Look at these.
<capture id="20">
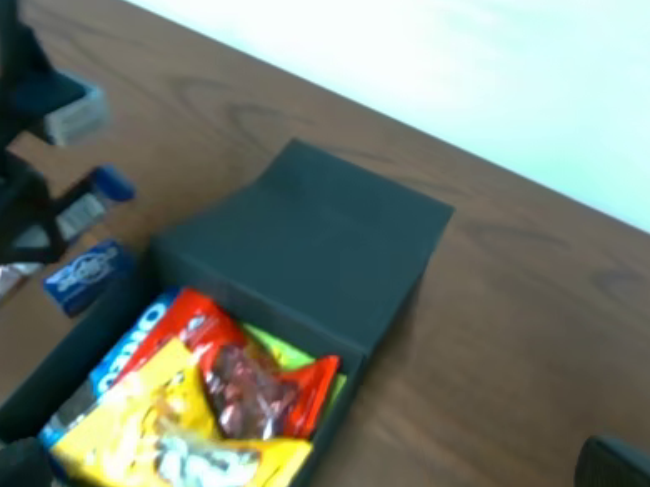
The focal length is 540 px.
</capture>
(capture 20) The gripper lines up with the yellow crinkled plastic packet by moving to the left.
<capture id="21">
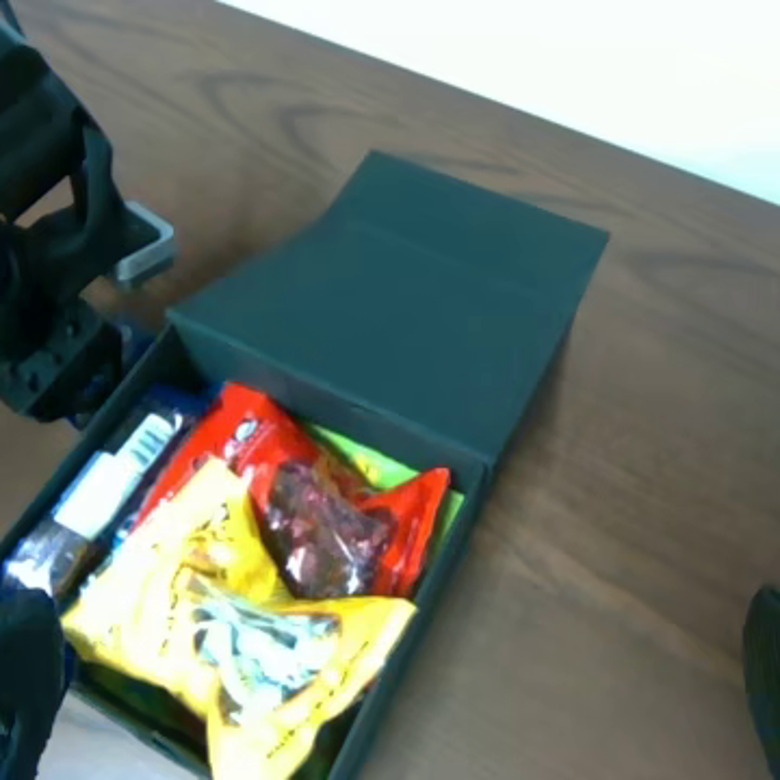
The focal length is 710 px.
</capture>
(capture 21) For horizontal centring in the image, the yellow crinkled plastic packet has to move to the right.
